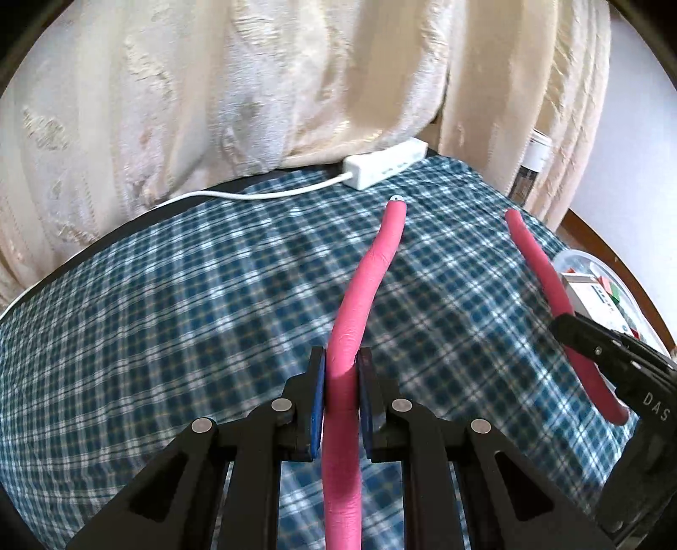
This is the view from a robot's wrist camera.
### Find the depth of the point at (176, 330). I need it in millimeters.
200 millimeters

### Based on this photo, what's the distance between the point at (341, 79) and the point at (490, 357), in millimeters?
424 millimeters

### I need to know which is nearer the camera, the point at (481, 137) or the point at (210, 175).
the point at (210, 175)

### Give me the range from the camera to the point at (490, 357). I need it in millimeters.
192 millimeters

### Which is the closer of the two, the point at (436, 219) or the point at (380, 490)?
the point at (380, 490)

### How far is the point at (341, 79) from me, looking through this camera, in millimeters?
314 millimeters

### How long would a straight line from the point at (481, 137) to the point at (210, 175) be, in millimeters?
543 millimeters

